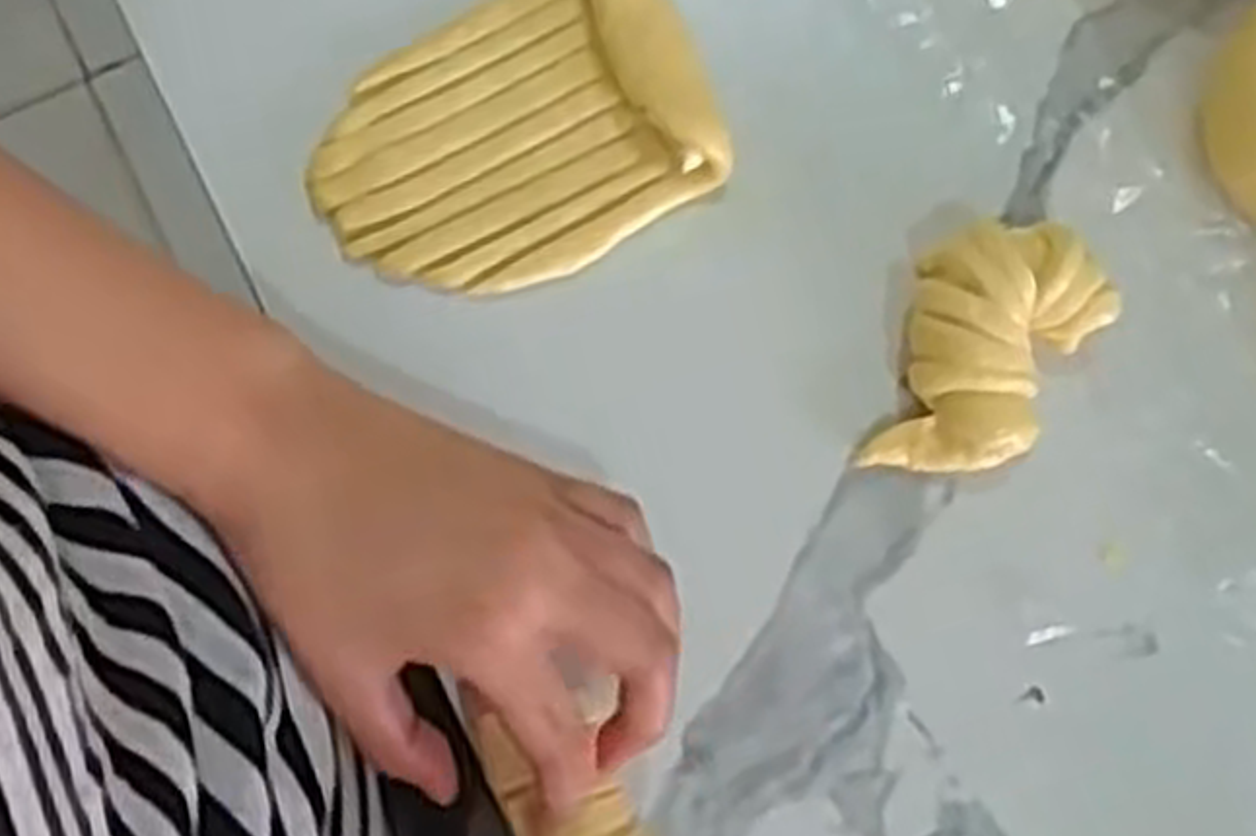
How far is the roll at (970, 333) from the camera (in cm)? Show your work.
Edge pixels: (1039, 222), (957, 477)
True size ≈ 8.0 cm
Size in pixels = √((1039 − 957)² + (477 − 222)²) = 268 px
Focal length ≈ 1500 px
Distance from the camera = focal length × true size / size in pixels = 1500 × 8.0 / 268 = 44.8 cm
